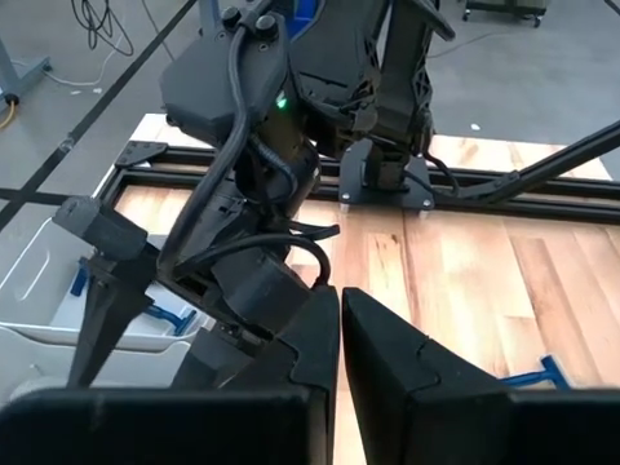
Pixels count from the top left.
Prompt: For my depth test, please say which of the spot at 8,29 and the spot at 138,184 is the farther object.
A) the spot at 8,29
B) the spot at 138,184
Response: A) the spot at 8,29

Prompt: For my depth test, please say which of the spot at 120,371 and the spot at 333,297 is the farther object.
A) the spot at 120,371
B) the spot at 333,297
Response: A) the spot at 120,371

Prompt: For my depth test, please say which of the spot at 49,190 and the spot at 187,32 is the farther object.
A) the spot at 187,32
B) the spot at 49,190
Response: A) the spot at 187,32

